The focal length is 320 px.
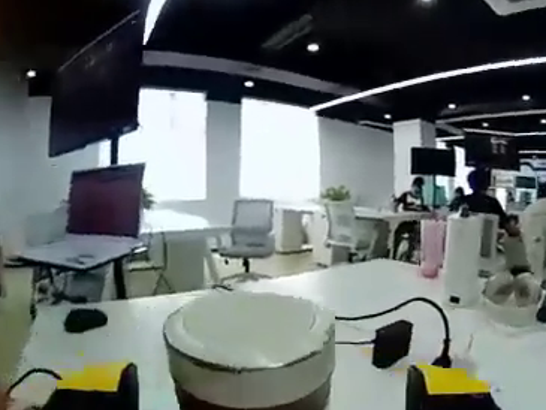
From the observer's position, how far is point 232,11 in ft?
9.561

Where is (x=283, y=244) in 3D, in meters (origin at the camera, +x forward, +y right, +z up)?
(4.563, 0.153, -0.572)

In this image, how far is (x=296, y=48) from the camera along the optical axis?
12.370ft

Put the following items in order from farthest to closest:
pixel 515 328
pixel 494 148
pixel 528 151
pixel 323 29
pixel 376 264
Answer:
pixel 528 151 → pixel 323 29 → pixel 494 148 → pixel 376 264 → pixel 515 328

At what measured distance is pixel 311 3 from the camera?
273.6cm

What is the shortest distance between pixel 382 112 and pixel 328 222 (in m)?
3.277

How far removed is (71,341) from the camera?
448mm

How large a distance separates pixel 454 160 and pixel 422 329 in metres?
3.449

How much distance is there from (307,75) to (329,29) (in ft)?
3.585

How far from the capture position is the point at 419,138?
5.204 metres

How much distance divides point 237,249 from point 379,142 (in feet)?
13.880

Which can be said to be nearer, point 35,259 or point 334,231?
point 35,259

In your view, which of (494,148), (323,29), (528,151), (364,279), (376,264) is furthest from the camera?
(528,151)

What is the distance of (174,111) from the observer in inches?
175.16

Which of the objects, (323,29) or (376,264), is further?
(323,29)

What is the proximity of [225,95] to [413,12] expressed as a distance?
10.427 feet

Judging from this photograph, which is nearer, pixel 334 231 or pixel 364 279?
pixel 364 279

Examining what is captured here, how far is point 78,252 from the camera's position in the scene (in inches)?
29.49

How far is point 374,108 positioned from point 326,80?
63.44 inches

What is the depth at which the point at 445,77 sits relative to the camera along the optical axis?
3518mm

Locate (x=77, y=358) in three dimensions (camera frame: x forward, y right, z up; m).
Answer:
(0.397, -0.320, -0.244)

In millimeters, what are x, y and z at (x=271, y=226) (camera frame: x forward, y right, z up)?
(3222, -14, -220)

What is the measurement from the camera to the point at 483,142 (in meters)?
2.359
